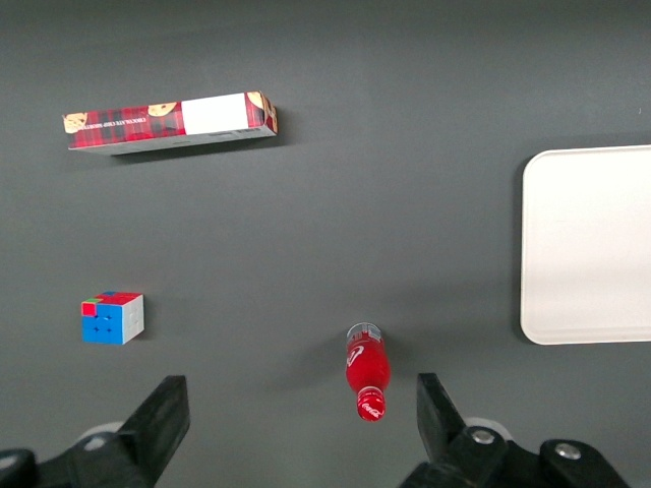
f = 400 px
If the red bottle near (x=367, y=363) is towed to the right on screen, is it being pulled toward the colour cube near (x=112, y=315)?
no

Would choosing the colour cube near (x=112, y=315) be an error if the request was for whichever of the colour cube near (x=112, y=315) and the red bottle near (x=367, y=363) is further left in the image?
no

